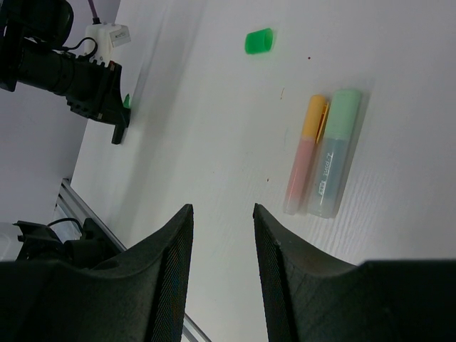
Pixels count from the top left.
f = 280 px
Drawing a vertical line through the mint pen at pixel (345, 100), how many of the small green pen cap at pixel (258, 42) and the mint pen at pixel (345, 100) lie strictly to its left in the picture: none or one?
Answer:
one
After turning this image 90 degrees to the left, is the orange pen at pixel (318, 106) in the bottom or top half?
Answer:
top
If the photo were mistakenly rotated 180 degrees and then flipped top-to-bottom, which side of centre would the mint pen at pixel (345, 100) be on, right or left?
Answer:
left
